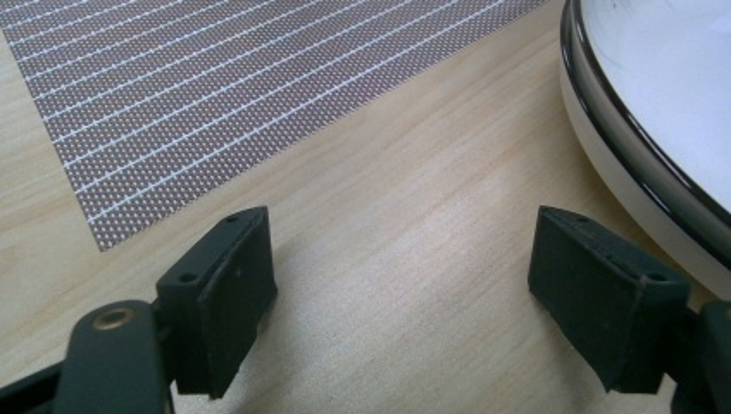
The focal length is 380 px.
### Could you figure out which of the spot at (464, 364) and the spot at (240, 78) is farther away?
spot at (240, 78)

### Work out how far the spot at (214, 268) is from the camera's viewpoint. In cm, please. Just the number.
6.6

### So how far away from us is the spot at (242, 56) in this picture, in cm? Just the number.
15.1

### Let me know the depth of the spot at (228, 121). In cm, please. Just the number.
13.4

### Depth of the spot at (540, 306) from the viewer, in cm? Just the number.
10.2

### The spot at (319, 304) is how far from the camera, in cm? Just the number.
10.2

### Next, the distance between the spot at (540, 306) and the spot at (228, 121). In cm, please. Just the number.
11.7

